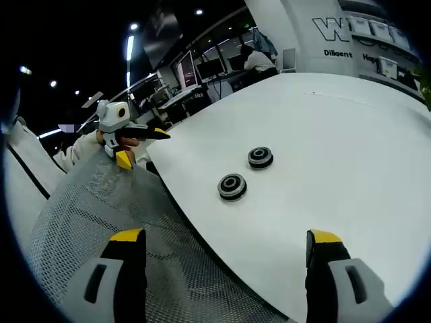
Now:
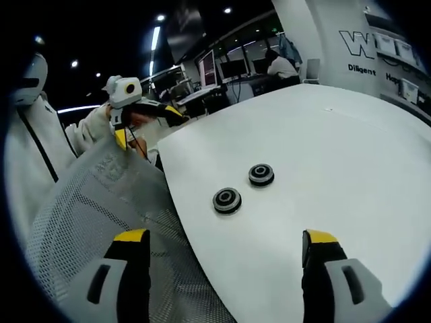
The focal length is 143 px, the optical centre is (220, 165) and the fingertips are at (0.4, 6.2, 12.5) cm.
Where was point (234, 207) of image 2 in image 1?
[239, 192]
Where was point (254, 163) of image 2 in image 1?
[251, 148]
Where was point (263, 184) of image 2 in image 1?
[263, 166]
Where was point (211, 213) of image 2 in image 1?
[217, 201]
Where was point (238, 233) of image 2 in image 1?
[245, 219]
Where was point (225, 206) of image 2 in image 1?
[231, 192]
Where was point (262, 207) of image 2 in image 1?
[264, 190]
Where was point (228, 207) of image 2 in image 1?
[234, 192]
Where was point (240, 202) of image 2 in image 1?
[245, 187]
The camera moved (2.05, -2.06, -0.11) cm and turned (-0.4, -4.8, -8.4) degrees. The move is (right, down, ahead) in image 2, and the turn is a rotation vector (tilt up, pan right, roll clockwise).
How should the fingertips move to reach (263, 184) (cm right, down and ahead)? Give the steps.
Same point in image 1: (263, 166)
Lens distortion: small
Without the rotation = (263, 166) rotated by (0.4, 4.8, 8.4) degrees = (276, 172)
Disparity in x = 276 - 263 = 13 px
Pixels from centre = 276 - 220 = 56 px
Depth = (focal length * move right - pixels from centre * move ahead) / disparity = (143 * 2.05 - 56 * (-0.11)) / 13 = (293.15 - (-6.16)) / 13 = 299.31 / 13 = 23.0 cm
Right of the camera ≈ 7.1 cm
Down from the camera ≈ 3.2 cm
From the fingertips = (right, down, depth) - fingertips = (7.1, 3.2, 23.0) - (0.4, 6.2, 12.5) = (6.7, -3.0, 10.5) cm
Between the fingers? no
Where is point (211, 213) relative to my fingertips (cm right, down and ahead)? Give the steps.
Same point in image 1: (217, 201)
Lens distortion: small
Without the rotation = (217, 201) rotated by (0.4, 4.8, 8.4) degrees = (224, 200)
Disparity in x = 224 - 211 = 13 px
Pixels from centre = 224 - 220 = 4 px
Depth = (focal length * move right - pixels from centre * move ahead) / disparity = (143 * 2.05 - 4 * (-0.11)) / 13 = (293.15 - (-0.44)) / 13 = 293.59 / 13 = 22.6 cm
Right of the camera ≈ -1.6 cm
Down from the camera ≈ 7.9 cm
From the fingertips = (right, down, depth) - fingertips = (-1.6, 7.9, 22.6) - (0.4, 6.2, 12.5) = (-2.0, 1.7, 10.1) cm
Between the fingers? no
